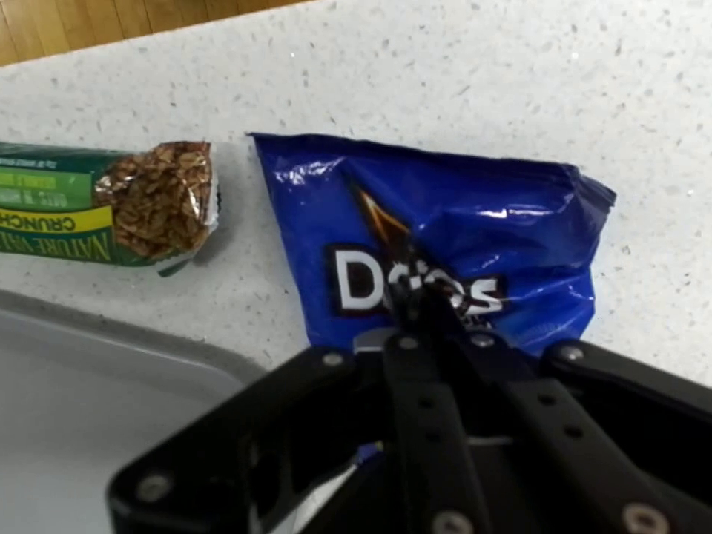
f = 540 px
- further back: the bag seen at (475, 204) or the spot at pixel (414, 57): spot at pixel (414, 57)
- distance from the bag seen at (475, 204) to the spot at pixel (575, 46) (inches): 2.8
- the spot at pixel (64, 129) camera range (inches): 8.0
